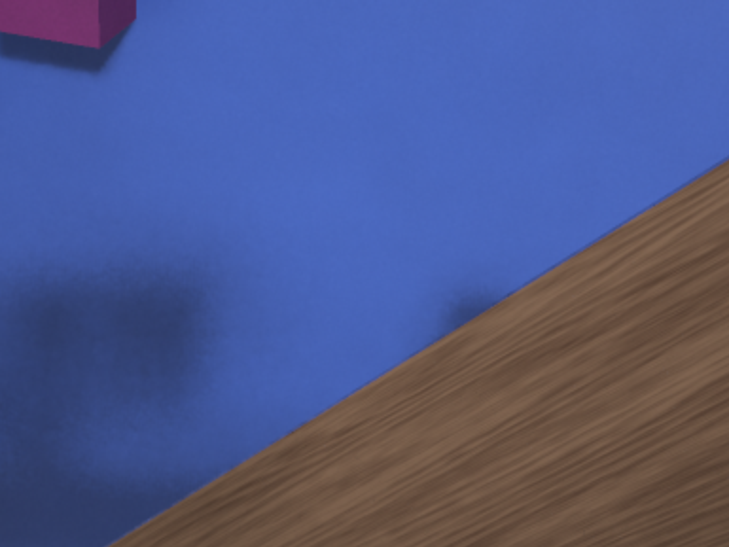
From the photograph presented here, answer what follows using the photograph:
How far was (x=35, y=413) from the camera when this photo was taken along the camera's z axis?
29.5cm

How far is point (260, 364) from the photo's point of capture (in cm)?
27.0

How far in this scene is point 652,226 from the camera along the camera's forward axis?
992 mm

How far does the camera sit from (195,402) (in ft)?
0.924

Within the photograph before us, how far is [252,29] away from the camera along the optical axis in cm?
21.4

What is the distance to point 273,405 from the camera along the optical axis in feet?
0.911

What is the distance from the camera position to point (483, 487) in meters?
1.236

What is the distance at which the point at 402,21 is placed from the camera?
20.8 cm

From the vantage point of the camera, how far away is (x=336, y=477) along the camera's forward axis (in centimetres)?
126.7
